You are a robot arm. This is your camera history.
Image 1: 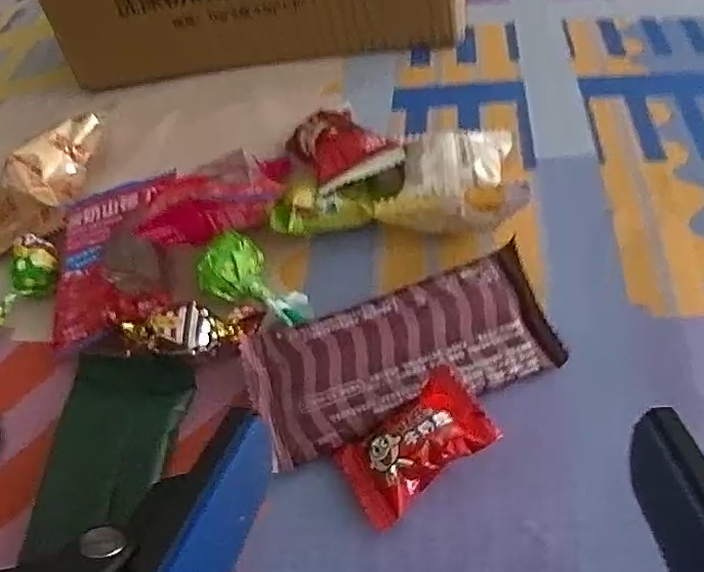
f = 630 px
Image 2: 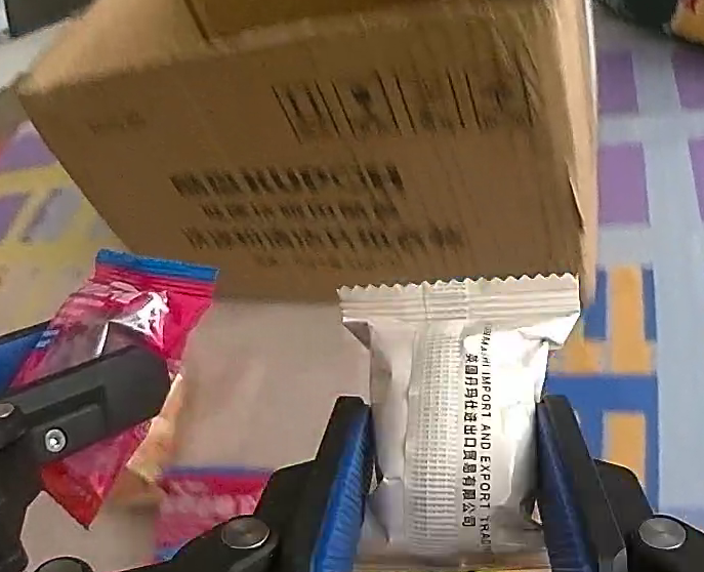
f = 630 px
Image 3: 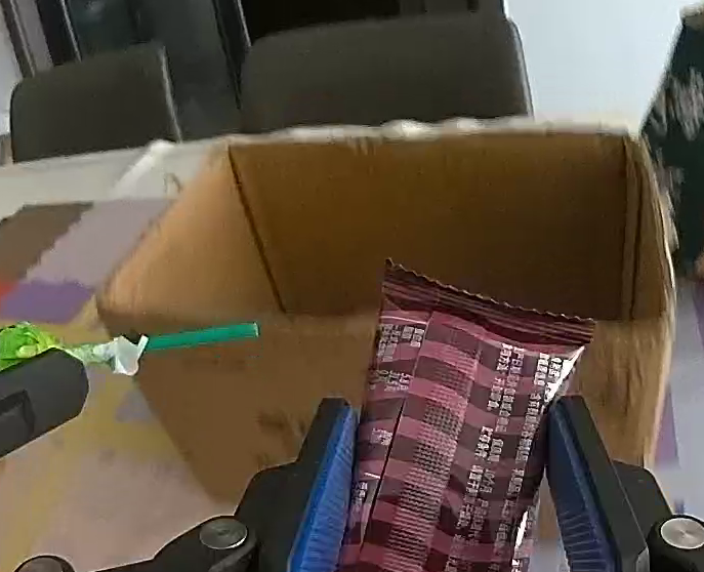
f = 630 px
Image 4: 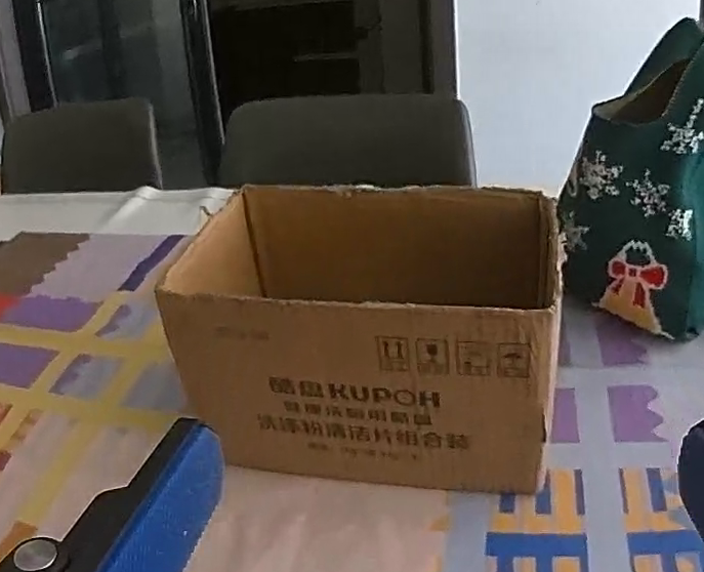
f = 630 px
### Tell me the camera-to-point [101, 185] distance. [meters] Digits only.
1.048

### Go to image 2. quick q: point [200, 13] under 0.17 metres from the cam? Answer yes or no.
no

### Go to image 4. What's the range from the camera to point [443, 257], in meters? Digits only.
0.454

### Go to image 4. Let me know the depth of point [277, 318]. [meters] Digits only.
0.338

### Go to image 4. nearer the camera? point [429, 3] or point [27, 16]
point [429, 3]

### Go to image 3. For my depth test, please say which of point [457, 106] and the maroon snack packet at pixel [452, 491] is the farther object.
point [457, 106]

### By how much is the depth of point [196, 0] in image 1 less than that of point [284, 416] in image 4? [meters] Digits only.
0.094

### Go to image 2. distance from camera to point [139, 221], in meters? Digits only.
0.288

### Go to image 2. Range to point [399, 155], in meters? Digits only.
0.204

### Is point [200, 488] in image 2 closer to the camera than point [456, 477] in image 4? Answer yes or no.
yes

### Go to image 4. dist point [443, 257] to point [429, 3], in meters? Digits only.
1.135

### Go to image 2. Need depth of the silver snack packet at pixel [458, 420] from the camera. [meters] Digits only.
0.108

